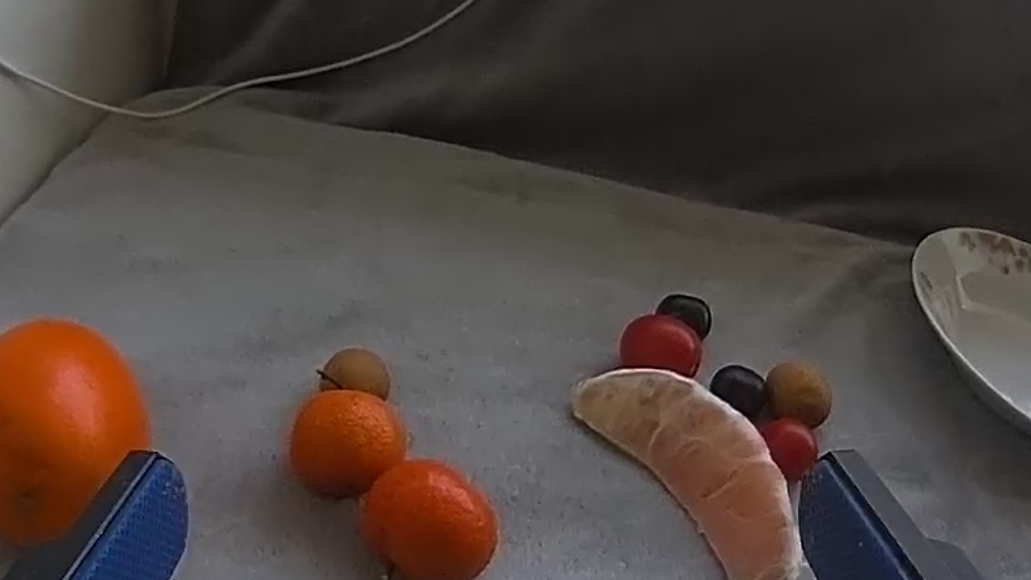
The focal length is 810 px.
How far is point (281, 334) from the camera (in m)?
0.304
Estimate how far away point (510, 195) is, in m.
0.408
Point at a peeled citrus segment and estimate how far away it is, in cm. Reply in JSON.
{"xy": [694, 441], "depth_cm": 27.9}
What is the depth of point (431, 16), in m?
0.442
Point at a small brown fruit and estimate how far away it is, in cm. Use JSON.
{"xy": [796, 389], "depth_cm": 30.4}
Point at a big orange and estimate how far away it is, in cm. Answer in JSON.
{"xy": [47, 413], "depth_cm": 18.9}
